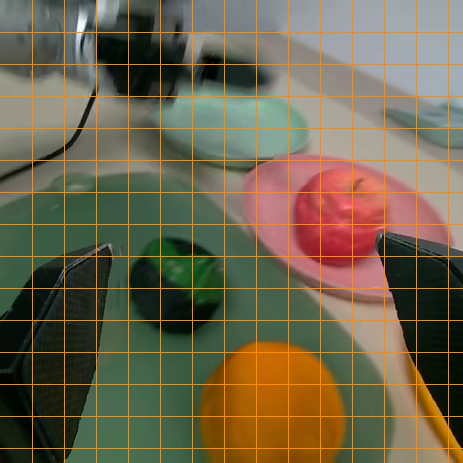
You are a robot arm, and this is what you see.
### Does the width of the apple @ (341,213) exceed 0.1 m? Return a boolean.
false

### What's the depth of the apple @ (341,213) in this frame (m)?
0.287

